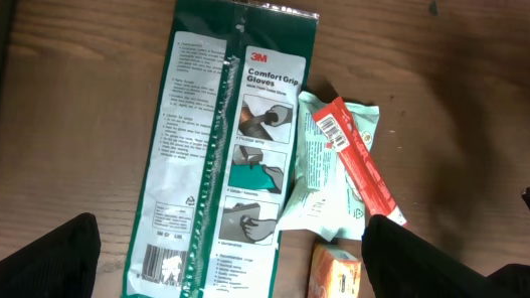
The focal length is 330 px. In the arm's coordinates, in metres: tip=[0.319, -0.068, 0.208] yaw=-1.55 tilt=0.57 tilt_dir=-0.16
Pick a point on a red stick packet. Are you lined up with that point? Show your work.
Red stick packet: pixel (334, 120)
Spot straight below the gripper: (201, 177)
Offset right in the image ≈ 0.114 m
Offset up in the image ≈ 0.052 m
Image right, in the arm's axes = (cos(yaw), sin(yaw)) = (cos(-1.55), sin(-1.55)) = (0.021, -1.000)
Image up, in the arm's axes = (-sin(yaw), cos(yaw)) = (1.000, 0.021)
Move = offset right × image right + offset up × image up = 0.114 × (0.021, -1.000) + 0.052 × (1.000, 0.021) = (0.054, -0.113) m
Goal = tip + move = (0.319, -0.068) + (0.054, -0.113) = (0.373, -0.181) m
Distance to move = √(0.054² + (-0.113)²) = 0.125 m
Lined up (within 0.02 m)? 0.125 ≥ 0.02, so no
